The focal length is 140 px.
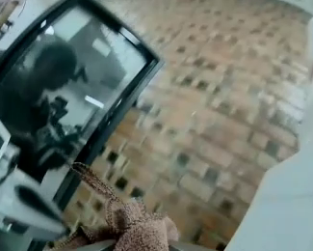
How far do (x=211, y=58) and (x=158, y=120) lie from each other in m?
0.398

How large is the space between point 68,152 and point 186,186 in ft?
1.207

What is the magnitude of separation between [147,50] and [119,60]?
0.306 feet

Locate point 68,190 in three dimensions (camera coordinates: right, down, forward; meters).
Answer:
(-0.248, 0.170, 0.332)

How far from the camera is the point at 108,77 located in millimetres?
431

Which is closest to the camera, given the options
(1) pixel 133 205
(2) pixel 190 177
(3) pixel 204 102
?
(1) pixel 133 205

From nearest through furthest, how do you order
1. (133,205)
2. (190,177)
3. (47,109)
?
(133,205) < (47,109) < (190,177)

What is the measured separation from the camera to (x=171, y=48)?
0.781 meters

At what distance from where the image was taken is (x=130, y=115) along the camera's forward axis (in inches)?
24.34

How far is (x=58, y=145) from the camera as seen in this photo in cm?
34.9

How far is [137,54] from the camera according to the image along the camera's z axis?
1.552 ft

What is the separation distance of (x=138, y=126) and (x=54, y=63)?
35.8 cm

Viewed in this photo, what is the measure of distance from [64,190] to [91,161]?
0.384 feet

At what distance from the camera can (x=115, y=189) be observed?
1.530ft

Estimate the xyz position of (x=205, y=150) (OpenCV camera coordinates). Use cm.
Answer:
(16.1, 7.8, 46.5)

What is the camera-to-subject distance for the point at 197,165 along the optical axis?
447 millimetres

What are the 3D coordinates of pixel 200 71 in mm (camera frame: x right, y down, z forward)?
(191, -236, 642)

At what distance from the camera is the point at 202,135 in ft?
1.620

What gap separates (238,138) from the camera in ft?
1.509

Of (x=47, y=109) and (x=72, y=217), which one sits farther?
(x=72, y=217)

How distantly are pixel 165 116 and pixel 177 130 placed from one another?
8.1 cm

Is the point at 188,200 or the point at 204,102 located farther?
the point at 204,102
